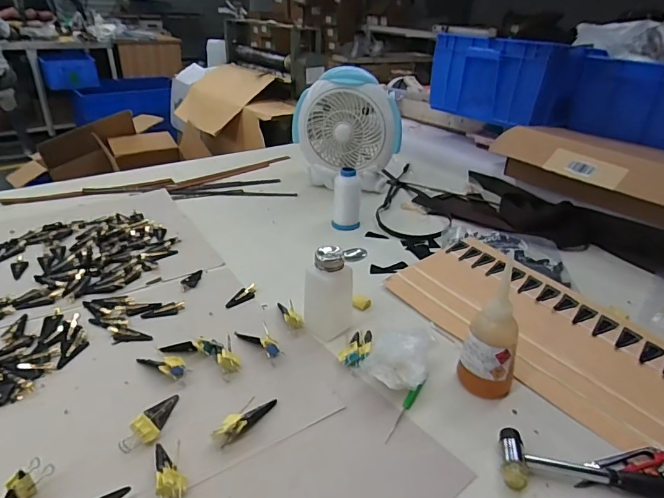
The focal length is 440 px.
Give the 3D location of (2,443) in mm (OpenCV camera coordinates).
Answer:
(-347, 205, 470)

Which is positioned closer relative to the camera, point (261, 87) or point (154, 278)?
point (154, 278)

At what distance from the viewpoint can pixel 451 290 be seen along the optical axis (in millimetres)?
722

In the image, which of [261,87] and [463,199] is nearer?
[463,199]

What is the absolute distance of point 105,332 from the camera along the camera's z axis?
618 mm

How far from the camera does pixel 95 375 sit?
0.554 m

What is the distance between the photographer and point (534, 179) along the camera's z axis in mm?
995

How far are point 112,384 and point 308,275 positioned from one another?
275mm

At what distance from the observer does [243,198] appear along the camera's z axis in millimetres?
1054

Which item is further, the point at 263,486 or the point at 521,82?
the point at 521,82

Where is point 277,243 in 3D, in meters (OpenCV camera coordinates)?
(-0.106, -0.012, 0.867)

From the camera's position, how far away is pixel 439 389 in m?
0.534

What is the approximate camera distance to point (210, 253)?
825 millimetres

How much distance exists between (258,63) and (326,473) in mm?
1670

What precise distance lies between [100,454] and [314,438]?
0.223 meters

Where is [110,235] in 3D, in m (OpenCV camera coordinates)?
(-0.420, -0.025, 0.846)

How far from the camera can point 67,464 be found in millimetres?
451

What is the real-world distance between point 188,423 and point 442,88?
1.123 meters

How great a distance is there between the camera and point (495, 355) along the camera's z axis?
0.512m

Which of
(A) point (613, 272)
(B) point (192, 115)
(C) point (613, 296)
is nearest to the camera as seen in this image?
(C) point (613, 296)

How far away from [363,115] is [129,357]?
69.1 centimetres

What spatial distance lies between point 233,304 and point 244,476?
29.2 cm

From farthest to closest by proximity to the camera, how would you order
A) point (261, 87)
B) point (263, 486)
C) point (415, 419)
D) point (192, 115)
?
point (192, 115), point (261, 87), point (415, 419), point (263, 486)
